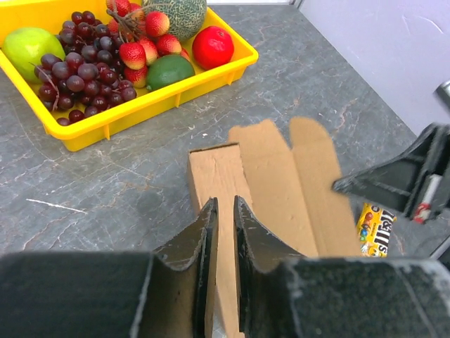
* **forward gripper travel left to the cardboard at pixel (x=285, y=182):** 117 millimetres
* **gripper approach distance the melon:** 423 millimetres
* **the melon horizontal side vs hand:** left
